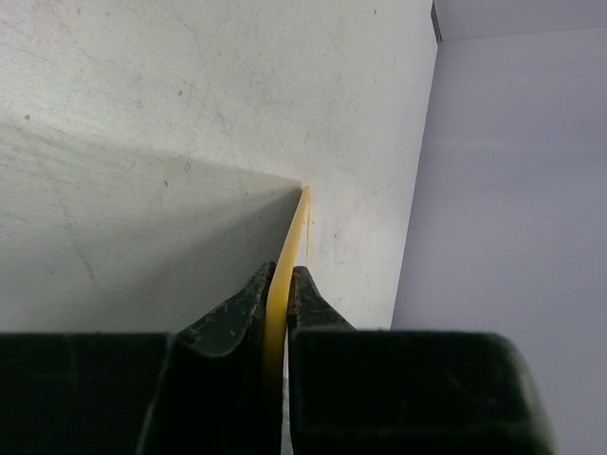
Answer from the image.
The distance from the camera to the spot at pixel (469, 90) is 82.5 centimeters.
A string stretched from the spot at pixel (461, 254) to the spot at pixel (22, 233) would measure 79.2 centimeters.
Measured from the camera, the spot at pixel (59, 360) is 3.2 centimeters away.
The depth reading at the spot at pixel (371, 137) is 52.6 centimeters.
